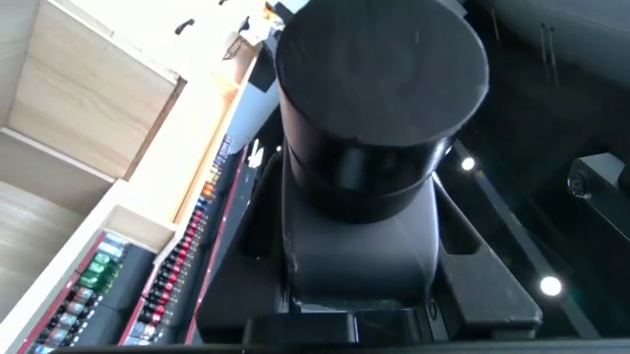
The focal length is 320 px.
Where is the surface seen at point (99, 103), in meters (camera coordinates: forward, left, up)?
(0.654, 0.436, 0.147)

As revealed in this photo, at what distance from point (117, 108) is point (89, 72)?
0.081m

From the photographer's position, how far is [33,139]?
0.684 meters

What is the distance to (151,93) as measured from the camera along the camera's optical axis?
2.125 ft

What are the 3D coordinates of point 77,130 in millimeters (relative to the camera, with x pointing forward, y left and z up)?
(684, 505, 96)

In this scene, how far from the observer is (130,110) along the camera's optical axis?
665mm

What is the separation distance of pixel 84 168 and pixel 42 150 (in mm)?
83

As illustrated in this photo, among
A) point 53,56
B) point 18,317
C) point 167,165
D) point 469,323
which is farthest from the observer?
point 167,165

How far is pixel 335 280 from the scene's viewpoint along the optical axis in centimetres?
7.6

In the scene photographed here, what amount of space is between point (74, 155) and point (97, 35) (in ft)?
0.942

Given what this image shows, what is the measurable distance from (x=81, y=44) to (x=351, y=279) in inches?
28.65

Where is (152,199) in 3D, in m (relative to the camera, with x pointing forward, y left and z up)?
(0.939, 0.471, -0.071)

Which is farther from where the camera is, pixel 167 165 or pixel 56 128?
pixel 167 165

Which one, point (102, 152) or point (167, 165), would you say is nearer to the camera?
point (102, 152)

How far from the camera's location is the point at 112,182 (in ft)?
2.451

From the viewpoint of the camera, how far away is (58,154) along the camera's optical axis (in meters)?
0.704

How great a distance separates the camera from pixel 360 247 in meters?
0.075

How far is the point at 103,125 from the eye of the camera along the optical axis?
26.78 inches

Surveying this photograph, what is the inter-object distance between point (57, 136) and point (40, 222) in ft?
0.670

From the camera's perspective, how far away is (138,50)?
605 millimetres

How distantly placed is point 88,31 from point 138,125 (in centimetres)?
19.0

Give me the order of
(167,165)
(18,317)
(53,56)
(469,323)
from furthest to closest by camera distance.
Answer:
(167,165), (53,56), (18,317), (469,323)

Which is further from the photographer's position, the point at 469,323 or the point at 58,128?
the point at 58,128
